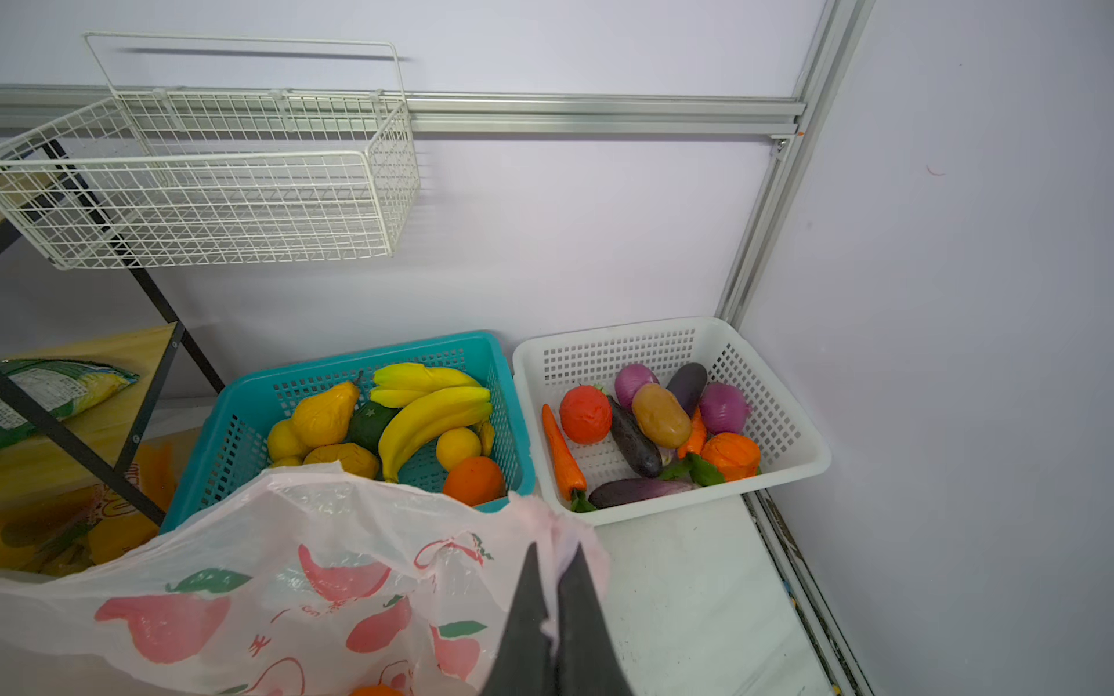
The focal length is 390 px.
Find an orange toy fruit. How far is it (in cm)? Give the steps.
Position in the image: (585, 409)
Endpoints: (560, 418), (611, 411)
Span in pixels = √((611 - 560)² + (418 - 411)²) = 51 px
Physical span ≈ 6.9 cm
Depth = focal length · physical span / span in pixels = 390 · 6.9 / 51 = 52.8 cm
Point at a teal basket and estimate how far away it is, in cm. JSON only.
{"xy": [261, 399], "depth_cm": 51.4}
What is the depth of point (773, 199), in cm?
50.1
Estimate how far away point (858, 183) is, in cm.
40.4
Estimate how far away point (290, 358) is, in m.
0.607
